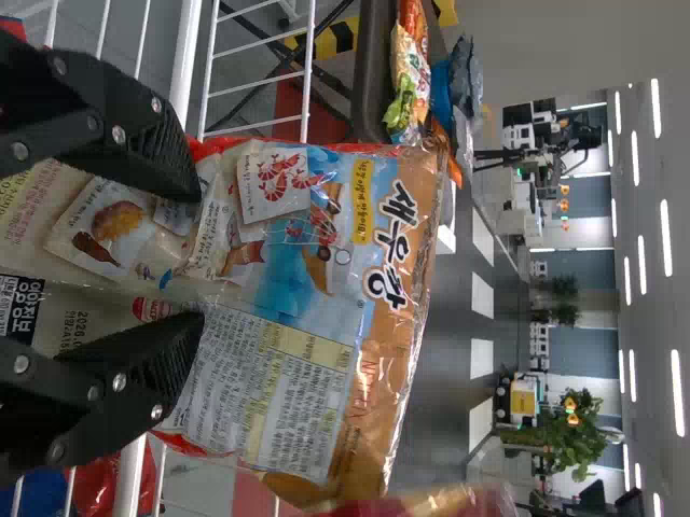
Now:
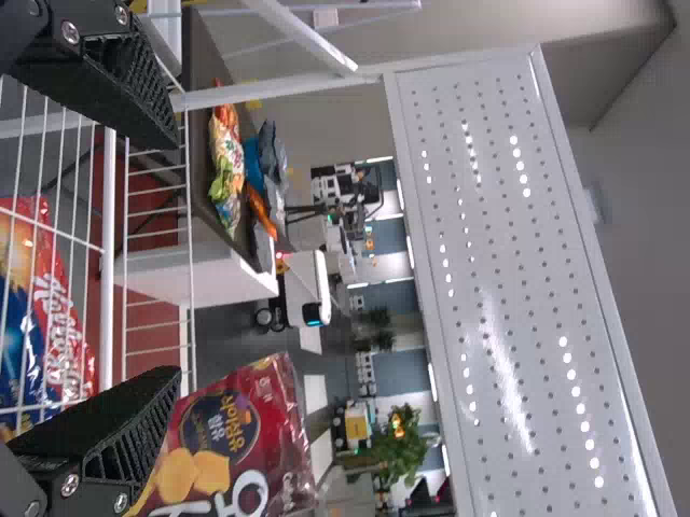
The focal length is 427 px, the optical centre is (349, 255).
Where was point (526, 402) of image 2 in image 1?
out of view
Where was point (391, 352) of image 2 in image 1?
[573, 328]
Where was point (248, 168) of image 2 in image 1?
[435, 97]
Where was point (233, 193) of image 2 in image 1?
[413, 122]
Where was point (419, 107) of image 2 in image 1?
out of view
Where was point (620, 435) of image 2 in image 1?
out of view
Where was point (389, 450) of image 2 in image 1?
[558, 435]
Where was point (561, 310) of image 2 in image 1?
out of view
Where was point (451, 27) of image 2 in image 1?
out of view
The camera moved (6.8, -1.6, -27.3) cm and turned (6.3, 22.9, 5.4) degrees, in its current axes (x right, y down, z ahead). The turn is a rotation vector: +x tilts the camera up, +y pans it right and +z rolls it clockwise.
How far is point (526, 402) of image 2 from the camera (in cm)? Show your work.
Match in image 1: out of view, so can't triangulate
Depth: about 39.8 cm
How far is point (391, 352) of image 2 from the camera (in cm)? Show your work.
Match in image 1: (573, 328)
Lens distortion: small
With the camera's turn undone = (573, 328) rotated by (-6.3, -22.9, -5.4) degrees = (394, 354)
Shift in x = 394 - 391 = 3 px, too small to triangulate
Depth: about 692.1 cm
